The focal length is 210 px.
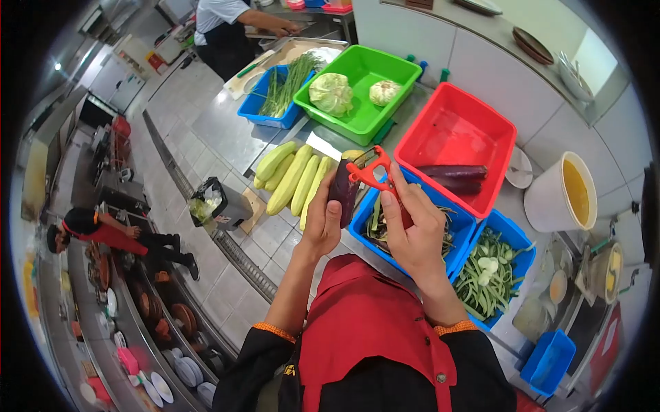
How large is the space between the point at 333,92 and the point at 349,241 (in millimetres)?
503

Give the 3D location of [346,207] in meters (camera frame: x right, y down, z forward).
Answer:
(0.015, -0.009, 0.285)

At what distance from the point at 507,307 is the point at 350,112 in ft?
2.796

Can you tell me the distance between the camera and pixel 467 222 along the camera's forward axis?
513 millimetres

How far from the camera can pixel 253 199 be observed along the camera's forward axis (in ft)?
5.586

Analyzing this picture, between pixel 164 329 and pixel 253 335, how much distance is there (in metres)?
1.481

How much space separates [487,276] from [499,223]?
0.164m

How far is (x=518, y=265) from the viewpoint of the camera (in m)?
0.477

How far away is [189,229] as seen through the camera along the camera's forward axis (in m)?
1.878

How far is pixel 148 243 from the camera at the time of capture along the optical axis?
1.827 meters

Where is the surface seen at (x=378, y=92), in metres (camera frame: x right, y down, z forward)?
(0.157, -0.436, 0.655)

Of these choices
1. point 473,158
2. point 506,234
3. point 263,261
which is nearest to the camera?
point 506,234

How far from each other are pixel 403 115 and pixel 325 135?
31.0cm

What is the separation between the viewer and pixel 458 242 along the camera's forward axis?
529mm

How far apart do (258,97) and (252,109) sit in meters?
0.062

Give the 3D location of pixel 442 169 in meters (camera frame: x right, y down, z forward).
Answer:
(0.342, -0.141, 0.602)

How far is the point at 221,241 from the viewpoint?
176.4 cm

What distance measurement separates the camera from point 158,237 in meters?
1.865

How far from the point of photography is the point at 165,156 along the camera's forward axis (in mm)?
2254

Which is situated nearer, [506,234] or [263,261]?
[506,234]

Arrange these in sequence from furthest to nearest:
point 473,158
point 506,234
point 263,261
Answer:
point 263,261, point 473,158, point 506,234

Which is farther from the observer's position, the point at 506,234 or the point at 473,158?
the point at 473,158
